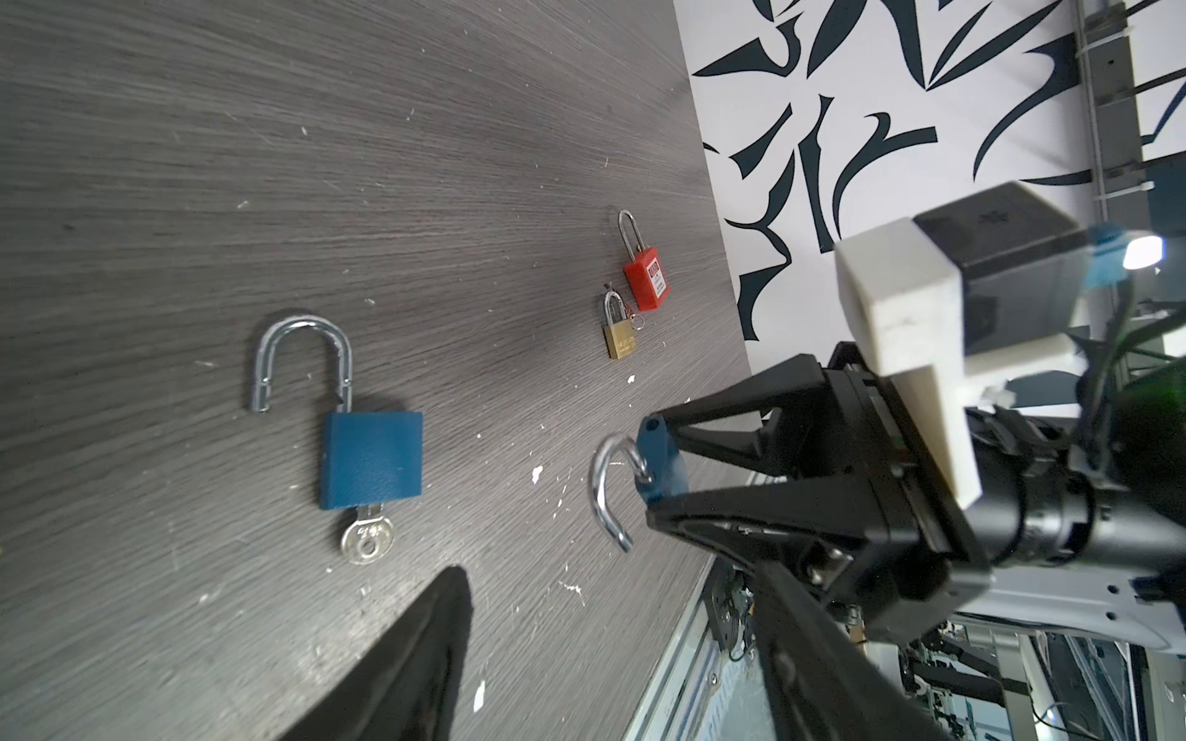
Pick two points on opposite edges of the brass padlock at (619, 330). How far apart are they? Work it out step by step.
Actual size ~ 5.4 cm
Edge pixels: (618, 294), (620, 358)
Size in the image = sqrt((620 - 618)**2 + (358 - 294)**2) = 64 px
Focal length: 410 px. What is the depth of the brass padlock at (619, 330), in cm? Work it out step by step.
Distance = focal length * actual size / size in the image = 410 * 5.4 / 64 = 34.6 cm
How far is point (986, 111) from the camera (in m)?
0.534
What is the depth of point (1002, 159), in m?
0.537
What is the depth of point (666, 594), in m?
0.370
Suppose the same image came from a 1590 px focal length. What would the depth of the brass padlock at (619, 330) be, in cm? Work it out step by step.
Distance = focal length * actual size / size in the image = 1590 * 5.4 / 64 = 134.2 cm
